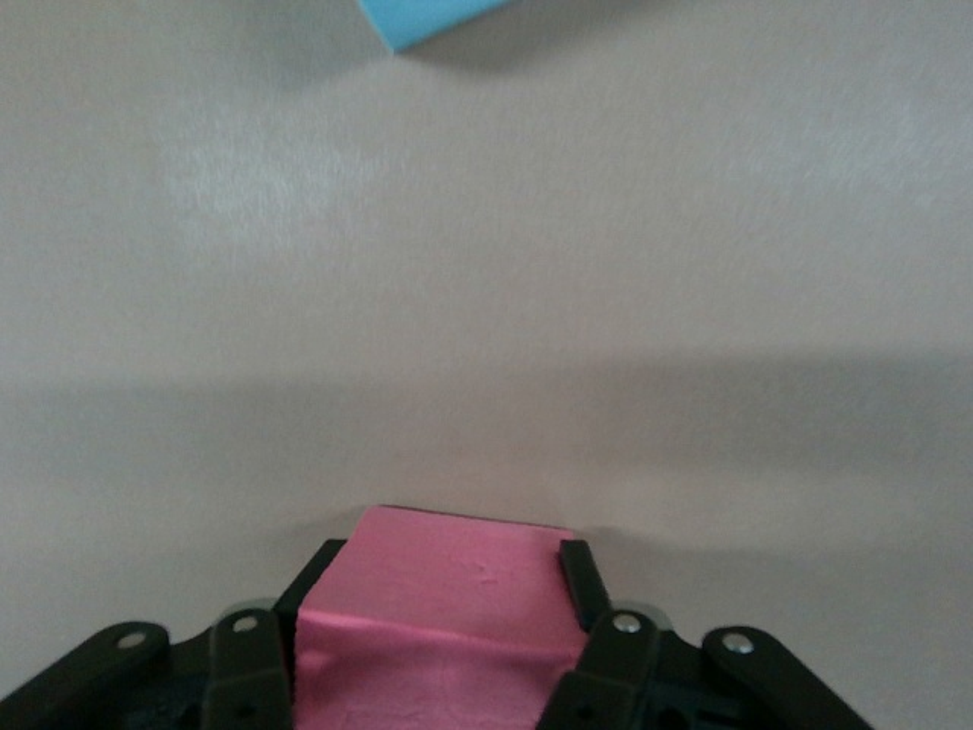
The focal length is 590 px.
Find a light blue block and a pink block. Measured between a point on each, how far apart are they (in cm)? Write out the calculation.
Light blue block: at (403, 23), depth ~ 14.1 cm
Pink block: at (437, 624), depth ~ 11.3 cm
Gap in the image plane ~ 13.3 cm
Depth gap = 14.1 - 11.3 = 2.8 cm
Straight-line distance = sqrt(gap in the image plane**2 + depth gap**2) = sqrt(13.3**2 + 2.8**2) = 13.6 cm
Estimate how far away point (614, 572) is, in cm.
16.8
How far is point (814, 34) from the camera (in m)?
0.145
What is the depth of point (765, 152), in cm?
15.0
